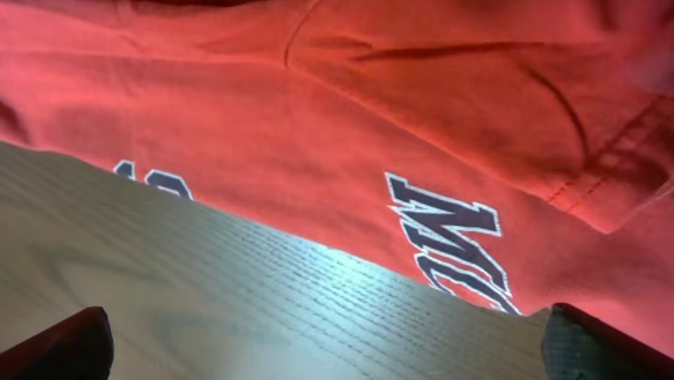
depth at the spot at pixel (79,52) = 198 millimeters
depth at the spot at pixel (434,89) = 152 millimeters
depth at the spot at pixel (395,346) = 234 millimeters
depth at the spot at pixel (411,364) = 235 millimeters
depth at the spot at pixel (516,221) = 161 millimeters
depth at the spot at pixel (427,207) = 173 millimeters
